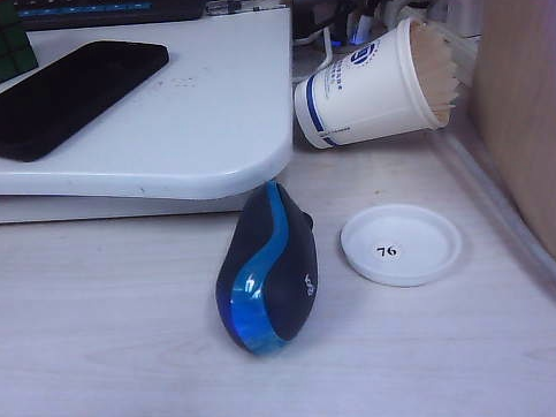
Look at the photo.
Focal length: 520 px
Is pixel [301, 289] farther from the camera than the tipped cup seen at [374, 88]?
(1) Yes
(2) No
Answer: (2)
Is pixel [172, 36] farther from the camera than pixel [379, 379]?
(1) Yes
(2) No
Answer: (1)
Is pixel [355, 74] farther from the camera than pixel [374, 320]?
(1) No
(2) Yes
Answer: (2)
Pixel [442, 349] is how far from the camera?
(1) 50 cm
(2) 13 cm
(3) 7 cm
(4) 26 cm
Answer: (4)
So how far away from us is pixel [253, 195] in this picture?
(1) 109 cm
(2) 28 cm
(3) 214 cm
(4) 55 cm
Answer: (2)
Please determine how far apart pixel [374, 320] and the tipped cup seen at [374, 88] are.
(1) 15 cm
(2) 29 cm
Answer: (1)
